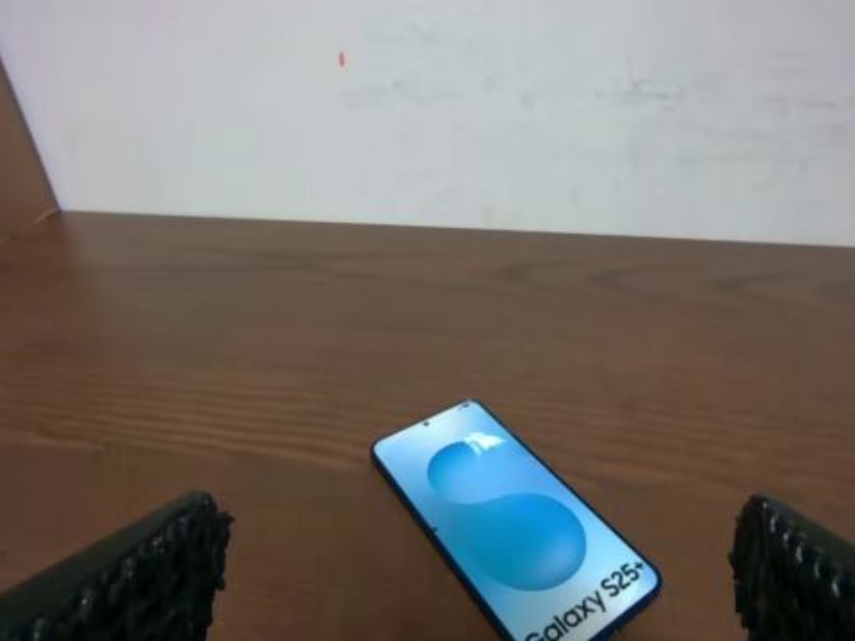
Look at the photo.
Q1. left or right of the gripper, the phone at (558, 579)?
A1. right

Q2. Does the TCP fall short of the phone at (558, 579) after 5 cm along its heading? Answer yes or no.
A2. yes

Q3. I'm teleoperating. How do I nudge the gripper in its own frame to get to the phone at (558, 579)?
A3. right by 3.3 cm / down by 14.7 cm / forward by 11.2 cm

